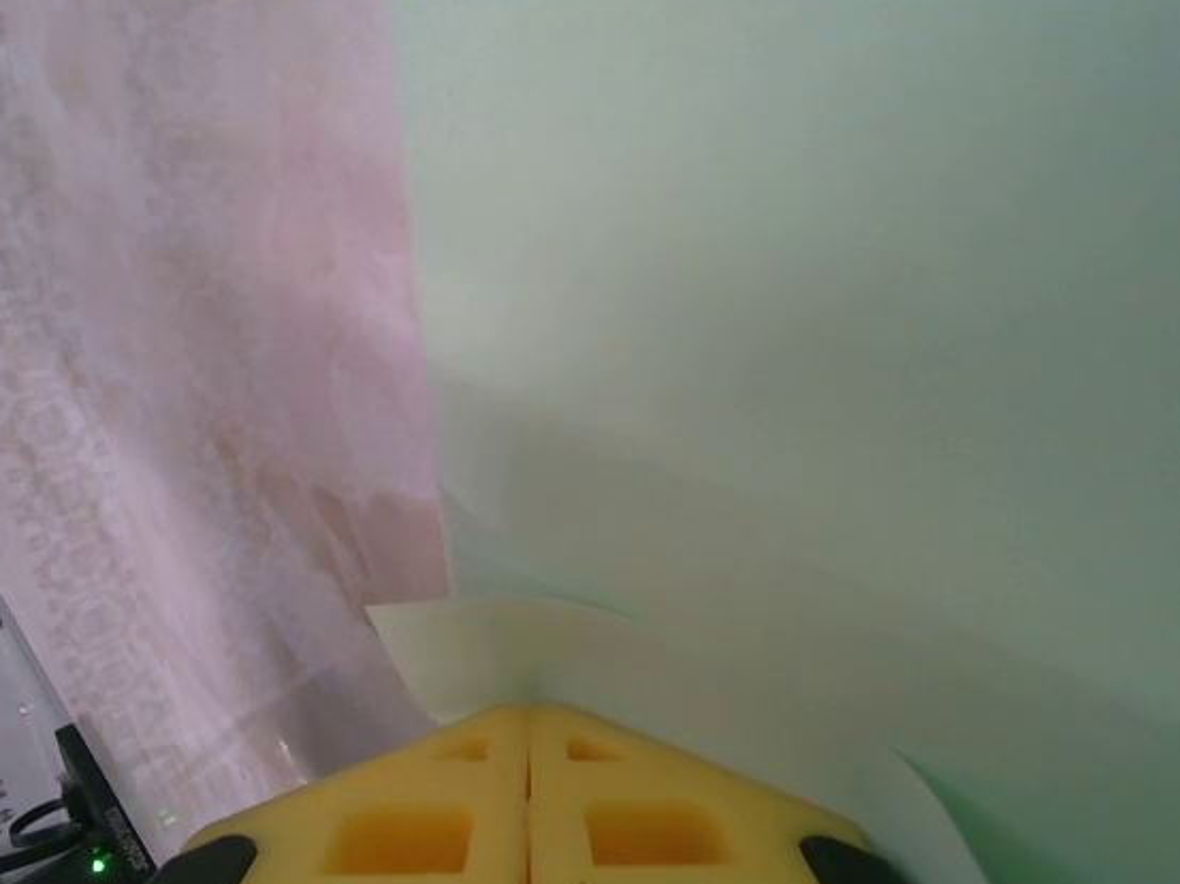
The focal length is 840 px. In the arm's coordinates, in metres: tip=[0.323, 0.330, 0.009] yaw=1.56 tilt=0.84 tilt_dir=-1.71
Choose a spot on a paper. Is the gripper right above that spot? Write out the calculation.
Paper: pixel (470, 656)
Spot straight below the gripper: (547, 739)
Gap right in the image ~ -0.008 m
Gap up in the image ~ 0.009 m
Image right, in the arm's axes = (cos(yaw), sin(yaw)) = (cos(1.56), sin(1.56)) = (0.011, 1.000)
Image up, in the arm's axes = (-sin(yaw), cos(yaw)) = (-1.000, 0.011)
Move = gap right * image right + gap up * image up = -0.008 * (0.011, 1.000) + 0.009 * (-1.000, 0.011) = (-0.009, -0.008) m
Target = tip + move = (0.323, 0.330) + (-0.009, -0.008) = (0.314, 0.322) m
Distance to move = sqrt((-0.009)**2 + (-0.008)**2) = 0.012 m
Lined up (within 0.02 m)? 0.012 < 0.02, so yes
